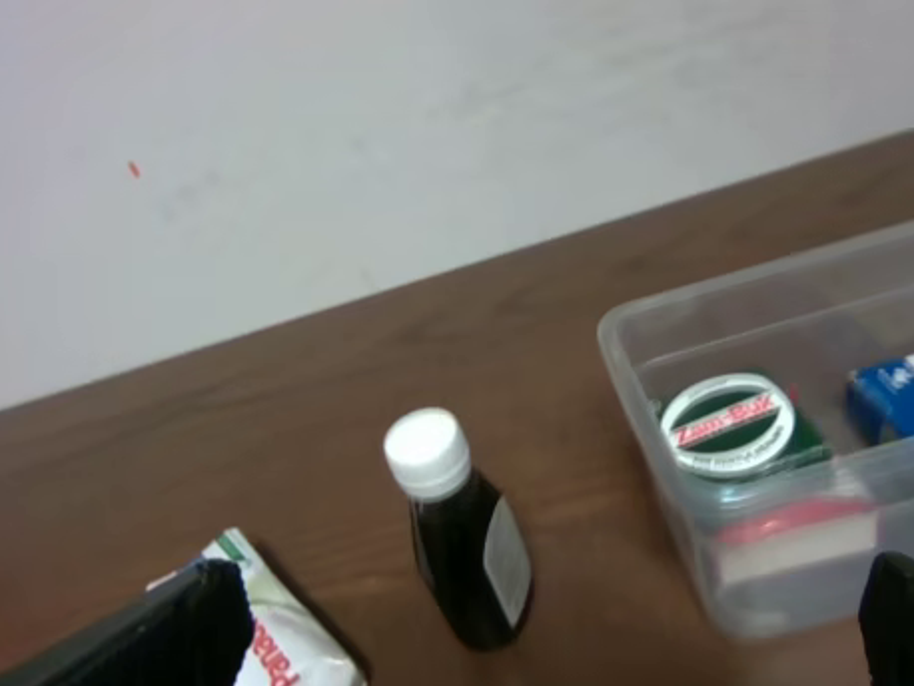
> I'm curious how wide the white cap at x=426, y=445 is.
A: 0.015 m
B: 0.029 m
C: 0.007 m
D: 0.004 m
B: 0.029 m
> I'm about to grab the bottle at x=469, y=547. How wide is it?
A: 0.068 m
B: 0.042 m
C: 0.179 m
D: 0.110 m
B: 0.042 m
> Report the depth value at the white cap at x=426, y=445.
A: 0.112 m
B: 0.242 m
B: 0.242 m
